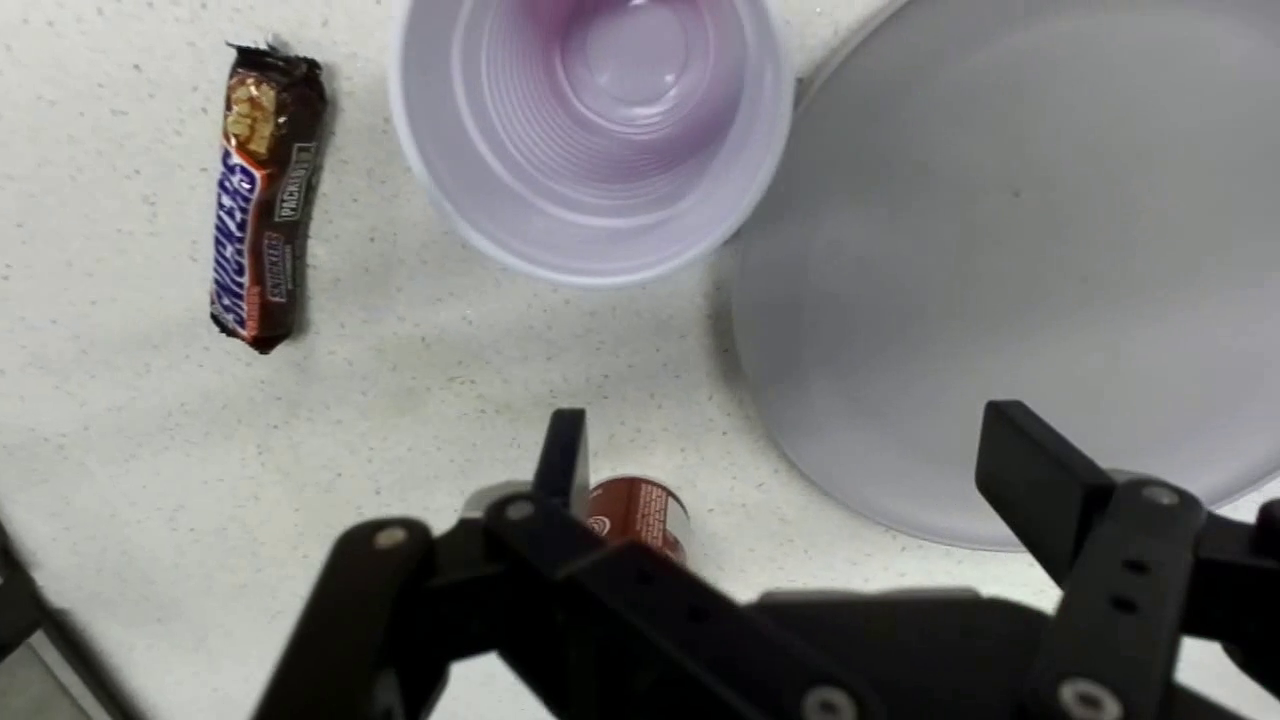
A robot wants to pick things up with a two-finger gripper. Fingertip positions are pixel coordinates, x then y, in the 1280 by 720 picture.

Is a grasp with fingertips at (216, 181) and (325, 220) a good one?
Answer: Yes

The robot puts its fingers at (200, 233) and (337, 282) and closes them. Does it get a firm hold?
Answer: Yes

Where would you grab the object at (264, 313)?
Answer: [[211, 209], [325, 235]]

